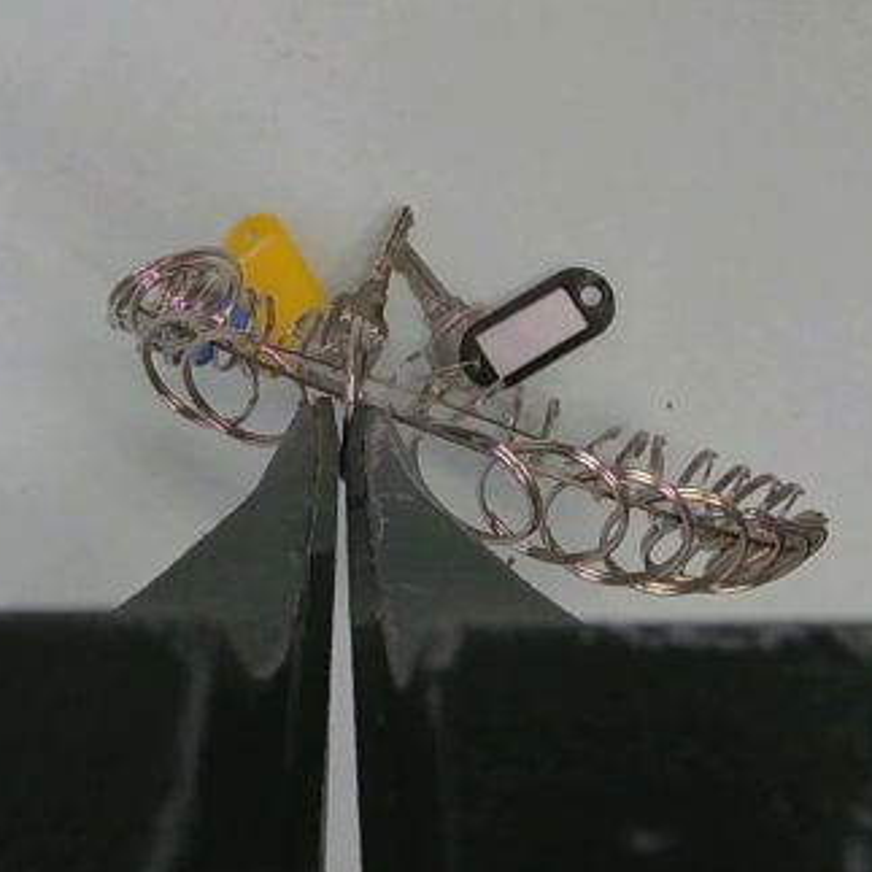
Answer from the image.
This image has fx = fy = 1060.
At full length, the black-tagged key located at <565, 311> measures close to 1.9 inches.
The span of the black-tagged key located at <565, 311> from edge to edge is 0.9 inches.
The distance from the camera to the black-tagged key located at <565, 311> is 12.0 inches.
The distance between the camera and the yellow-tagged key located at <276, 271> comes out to 12.5 inches.
